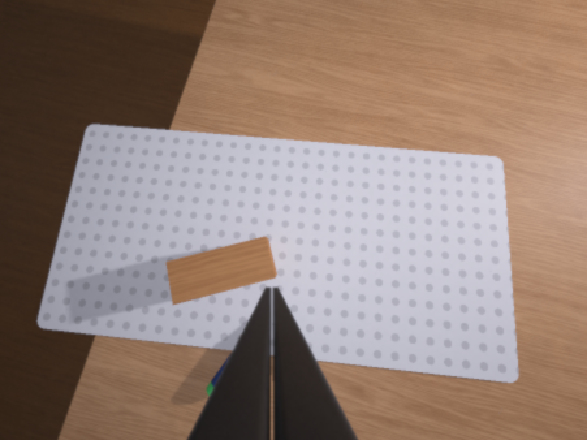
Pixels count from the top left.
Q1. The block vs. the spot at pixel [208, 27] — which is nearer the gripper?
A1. block

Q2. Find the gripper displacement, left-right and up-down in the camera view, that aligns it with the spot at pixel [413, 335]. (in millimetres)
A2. 146 right, then 113 down

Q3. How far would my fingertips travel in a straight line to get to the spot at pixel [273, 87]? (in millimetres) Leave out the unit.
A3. 293

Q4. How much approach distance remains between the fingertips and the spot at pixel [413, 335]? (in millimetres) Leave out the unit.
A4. 148

